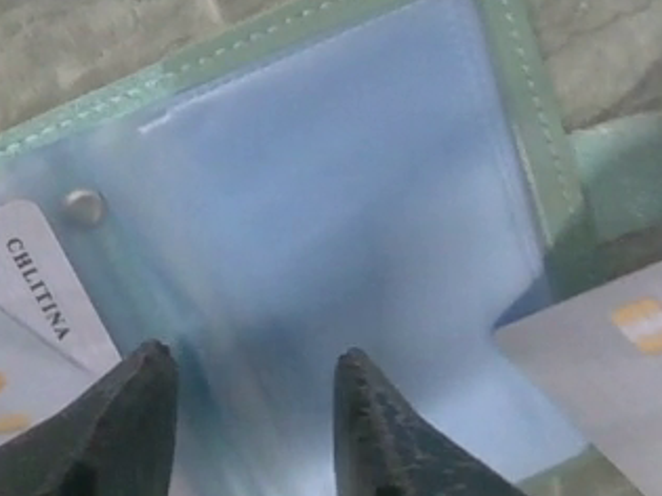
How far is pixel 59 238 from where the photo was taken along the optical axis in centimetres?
14.4

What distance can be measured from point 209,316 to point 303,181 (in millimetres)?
28

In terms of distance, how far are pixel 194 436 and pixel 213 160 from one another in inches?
1.93

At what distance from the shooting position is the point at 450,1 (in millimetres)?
153

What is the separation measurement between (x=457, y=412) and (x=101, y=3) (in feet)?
0.318

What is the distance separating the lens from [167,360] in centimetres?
14.8

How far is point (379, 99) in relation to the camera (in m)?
0.153

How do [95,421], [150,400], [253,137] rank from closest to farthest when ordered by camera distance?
[95,421]
[150,400]
[253,137]

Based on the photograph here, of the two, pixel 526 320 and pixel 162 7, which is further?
pixel 526 320

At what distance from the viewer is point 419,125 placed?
15.6 centimetres

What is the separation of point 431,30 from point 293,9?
2.4 cm

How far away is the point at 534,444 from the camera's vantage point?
0.589 ft

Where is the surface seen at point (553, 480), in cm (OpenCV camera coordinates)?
(4.5, 4.7, 18.4)

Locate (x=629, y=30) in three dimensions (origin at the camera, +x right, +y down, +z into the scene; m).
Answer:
(0.052, -0.038, 0.162)

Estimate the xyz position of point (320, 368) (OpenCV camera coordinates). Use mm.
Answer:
(-2, 22, 163)

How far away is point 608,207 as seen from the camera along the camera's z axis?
169mm

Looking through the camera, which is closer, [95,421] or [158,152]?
[95,421]

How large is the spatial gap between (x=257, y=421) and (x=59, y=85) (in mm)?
68

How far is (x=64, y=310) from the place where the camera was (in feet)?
0.463

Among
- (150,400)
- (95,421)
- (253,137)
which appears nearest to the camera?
(95,421)

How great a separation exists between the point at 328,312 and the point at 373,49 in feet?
0.150

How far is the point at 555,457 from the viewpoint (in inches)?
7.16

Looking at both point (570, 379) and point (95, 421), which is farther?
point (570, 379)
